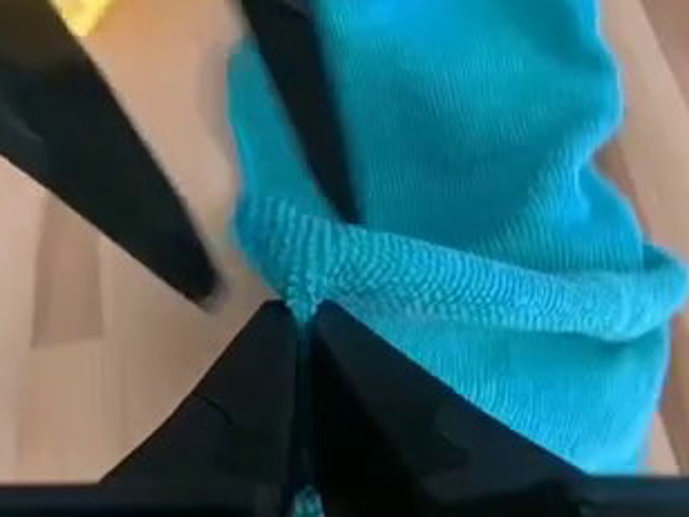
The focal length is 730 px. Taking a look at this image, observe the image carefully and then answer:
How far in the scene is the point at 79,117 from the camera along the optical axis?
0.110 meters

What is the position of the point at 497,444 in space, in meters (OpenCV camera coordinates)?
(0.013, 0.016, 0.068)

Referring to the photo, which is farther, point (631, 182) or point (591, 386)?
point (631, 182)

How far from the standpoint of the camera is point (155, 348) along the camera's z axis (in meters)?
0.269

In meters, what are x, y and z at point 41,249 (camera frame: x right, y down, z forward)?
(-0.125, -0.003, 0.286)

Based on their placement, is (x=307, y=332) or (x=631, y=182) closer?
(x=307, y=332)

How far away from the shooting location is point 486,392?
0.670 feet

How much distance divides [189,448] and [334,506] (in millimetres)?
30

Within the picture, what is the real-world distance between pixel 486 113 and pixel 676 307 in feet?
0.288

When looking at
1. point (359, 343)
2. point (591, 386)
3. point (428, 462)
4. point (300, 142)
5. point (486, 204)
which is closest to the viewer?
point (428, 462)

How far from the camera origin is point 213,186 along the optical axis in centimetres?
28.7

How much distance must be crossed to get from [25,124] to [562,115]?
204 mm

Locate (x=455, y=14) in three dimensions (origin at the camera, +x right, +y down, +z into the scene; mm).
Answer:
(42, -95, 287)

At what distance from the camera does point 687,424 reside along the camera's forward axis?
248 mm

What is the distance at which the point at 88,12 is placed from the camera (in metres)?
0.306

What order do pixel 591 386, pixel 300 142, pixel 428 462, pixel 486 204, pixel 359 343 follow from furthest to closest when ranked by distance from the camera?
pixel 486 204
pixel 591 386
pixel 300 142
pixel 359 343
pixel 428 462

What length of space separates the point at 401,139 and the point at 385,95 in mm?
20

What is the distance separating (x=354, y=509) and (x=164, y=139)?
0.797 ft

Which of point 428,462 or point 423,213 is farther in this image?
point 423,213

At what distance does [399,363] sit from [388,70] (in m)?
0.209

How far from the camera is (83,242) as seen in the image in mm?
285

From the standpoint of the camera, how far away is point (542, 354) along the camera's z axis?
8.51 inches

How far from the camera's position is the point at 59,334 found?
0.274 m
